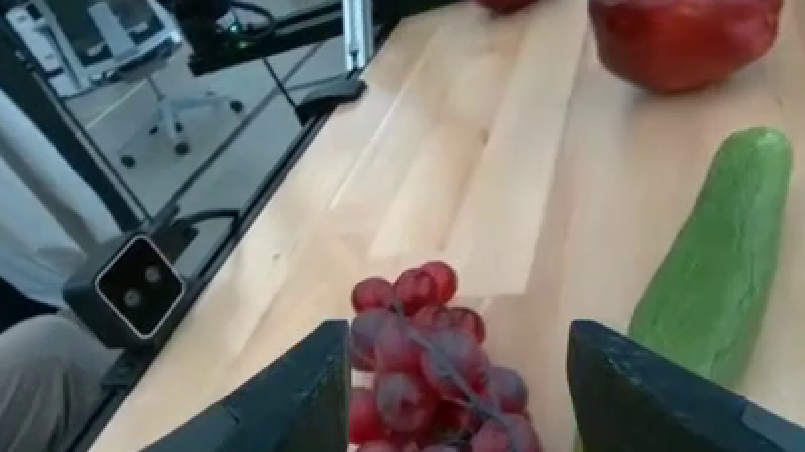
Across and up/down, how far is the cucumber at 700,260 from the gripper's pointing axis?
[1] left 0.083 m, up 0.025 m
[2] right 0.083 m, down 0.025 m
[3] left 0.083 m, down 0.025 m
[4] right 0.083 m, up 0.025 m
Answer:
2
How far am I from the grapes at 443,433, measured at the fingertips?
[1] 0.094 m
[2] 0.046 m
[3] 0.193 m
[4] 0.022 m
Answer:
1
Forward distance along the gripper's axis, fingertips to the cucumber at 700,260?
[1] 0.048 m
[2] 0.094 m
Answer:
2
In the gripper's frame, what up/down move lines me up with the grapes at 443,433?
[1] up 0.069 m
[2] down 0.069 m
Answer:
2
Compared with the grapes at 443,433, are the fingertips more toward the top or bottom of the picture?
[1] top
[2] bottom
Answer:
1
